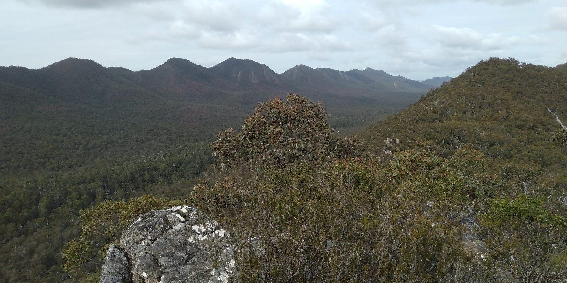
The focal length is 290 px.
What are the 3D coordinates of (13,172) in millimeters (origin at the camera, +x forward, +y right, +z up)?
(56656, -52775, -6133)

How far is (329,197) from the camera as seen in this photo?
4.37 metres

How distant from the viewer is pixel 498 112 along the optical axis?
40719mm

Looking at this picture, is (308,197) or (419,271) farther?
(308,197)

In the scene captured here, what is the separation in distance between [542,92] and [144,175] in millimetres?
70524

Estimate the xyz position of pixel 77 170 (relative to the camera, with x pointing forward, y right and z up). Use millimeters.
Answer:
(61250, -43493, -6106)

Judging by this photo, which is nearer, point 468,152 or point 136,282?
point 136,282

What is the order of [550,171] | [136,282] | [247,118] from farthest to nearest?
[550,171]
[247,118]
[136,282]

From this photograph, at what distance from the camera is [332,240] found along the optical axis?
357 cm

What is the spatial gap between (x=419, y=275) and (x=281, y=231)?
1.58 m

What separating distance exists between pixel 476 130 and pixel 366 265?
40319mm

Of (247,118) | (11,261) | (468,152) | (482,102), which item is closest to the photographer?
(247,118)

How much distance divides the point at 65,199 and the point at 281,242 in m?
59.4

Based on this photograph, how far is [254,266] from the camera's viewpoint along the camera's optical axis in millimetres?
2867

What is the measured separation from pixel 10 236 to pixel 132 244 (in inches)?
1965

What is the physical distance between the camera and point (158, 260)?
5699 millimetres

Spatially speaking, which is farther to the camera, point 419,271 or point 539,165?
point 539,165

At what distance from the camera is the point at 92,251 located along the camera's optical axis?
30.8 m

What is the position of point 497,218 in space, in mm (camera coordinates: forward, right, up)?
(6109, 4503, -1633)

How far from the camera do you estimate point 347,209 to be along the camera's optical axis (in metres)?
3.99

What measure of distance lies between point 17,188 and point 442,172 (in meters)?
62.2

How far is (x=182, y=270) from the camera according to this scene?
17.7 ft

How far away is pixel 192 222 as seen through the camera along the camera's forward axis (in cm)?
677
